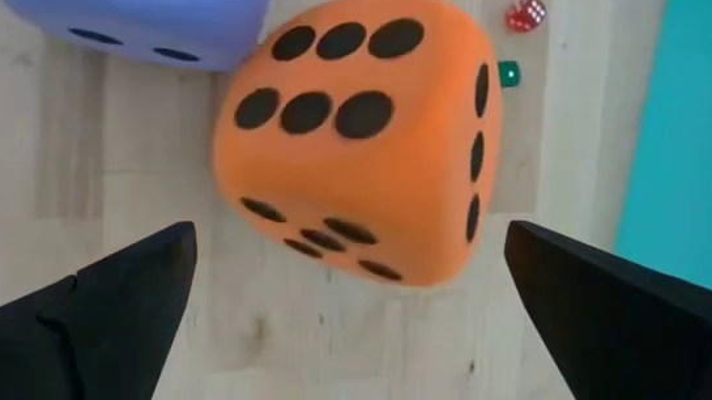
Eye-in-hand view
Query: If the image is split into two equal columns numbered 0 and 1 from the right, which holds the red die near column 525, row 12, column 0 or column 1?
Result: column 0
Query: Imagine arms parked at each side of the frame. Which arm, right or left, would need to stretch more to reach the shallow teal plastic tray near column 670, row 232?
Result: left
